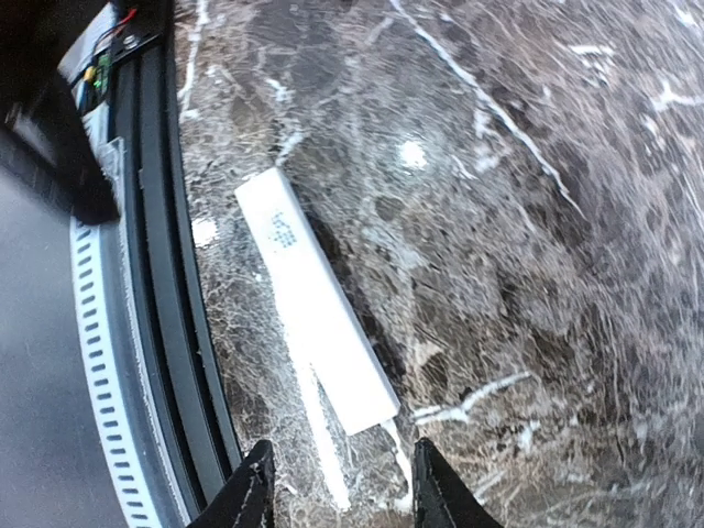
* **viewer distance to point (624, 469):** 16 centimetres
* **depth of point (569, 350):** 18 centimetres
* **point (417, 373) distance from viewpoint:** 20 centimetres
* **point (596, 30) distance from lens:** 21 centimetres
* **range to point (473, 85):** 22 centimetres
